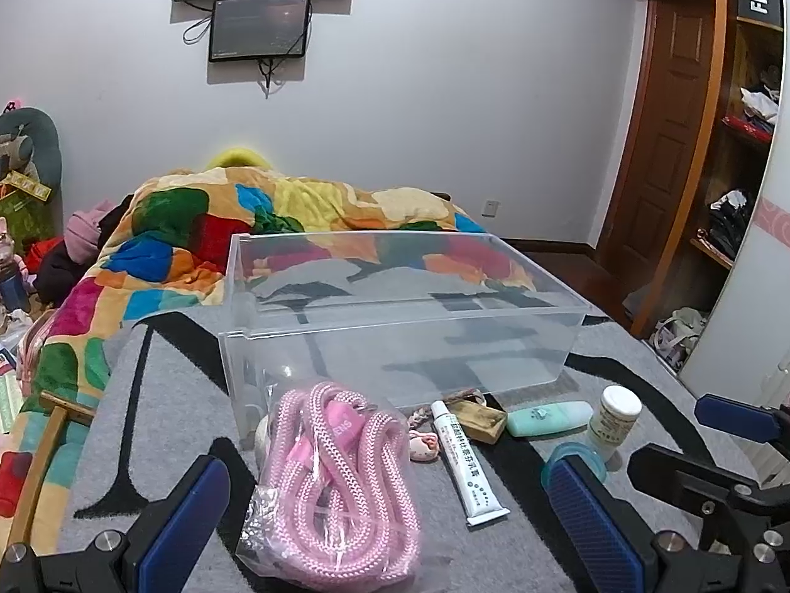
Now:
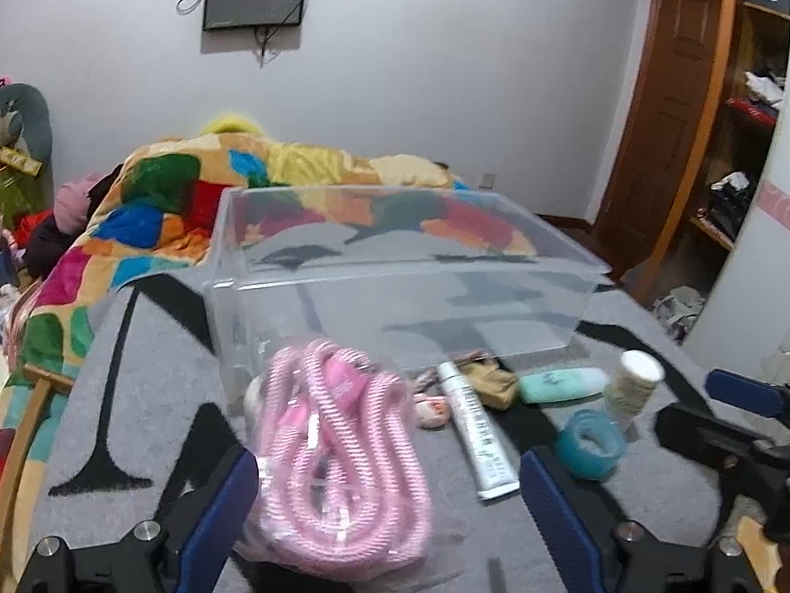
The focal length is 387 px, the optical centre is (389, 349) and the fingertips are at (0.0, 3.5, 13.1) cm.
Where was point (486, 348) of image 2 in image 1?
[478, 385]
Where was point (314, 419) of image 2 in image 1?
[317, 455]
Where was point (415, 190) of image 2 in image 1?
[417, 229]
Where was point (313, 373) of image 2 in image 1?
[317, 414]
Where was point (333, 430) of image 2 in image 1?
[335, 465]
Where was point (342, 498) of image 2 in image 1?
[341, 524]
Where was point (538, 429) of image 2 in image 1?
[524, 461]
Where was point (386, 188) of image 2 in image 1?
[389, 226]
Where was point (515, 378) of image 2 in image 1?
[502, 414]
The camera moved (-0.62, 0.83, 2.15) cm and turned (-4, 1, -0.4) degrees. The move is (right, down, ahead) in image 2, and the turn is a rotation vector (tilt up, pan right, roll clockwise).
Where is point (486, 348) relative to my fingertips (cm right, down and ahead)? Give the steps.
Same point in image 1: (478, 385)
Lens distortion: small
With the camera's turn undone = (478, 385) rotated by (4, -1, 0.4) degrees = (470, 358)
Parallax in x = 470 − 486 = -16 px
Pixels from centre = 470 − 389 = 81 px
Depth = (focal length × move right − pixels from centre × move ahead) / parallax = (387 × (-0.62) − 81 × 2.15) / (-16) = (-239.94 − 174.15) / (-16) = -414.09 / (-16) = 25.9 cm
Right of the camera = (x − centre x) × depth / focal length = (486 − 389) × 25.9 / 387 = 6.5 cm
Down from the camera = (y − centre y) × depth / focal length = (348 − 349) × 25.9 / 387 = -0.1 cm
From the fingertips = (right, down, depth) − fingertips = (6.5, -0.1, 25.9) − (0.0, 3.5, 13.1) = (6.5, -3.6, 12.8) cm
If I closed now, would that point be between the fingertips? no
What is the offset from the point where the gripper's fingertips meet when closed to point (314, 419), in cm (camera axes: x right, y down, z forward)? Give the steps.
Same point in image 1: (317, 455)
Lens distortion: small
With the camera's turn undone = (317, 455) rotated by (4, -1, 0.4) degrees = (311, 426)
Parallax in y = 426 − 419 = 7 px, too small to triangulate
Estimated depth ≈ 15.7 cm
Right of the camera = (x − centre x) × depth / focal length = (314 − 389) × 15.7 / 387 = -3.0 cm
Down from the camera = (y − centre y) × depth / focal length = (419 − 349) × 15.7 / 387 = 2.8 cm
From the fingertips = (right, down, depth) − fingertips = (-3.0, 2.8, 15.7) − (0.0, 3.5, 13.1) = (-3.0, -0.7, 2.6) cm
If I closed now, would that point be between the fingertips? no
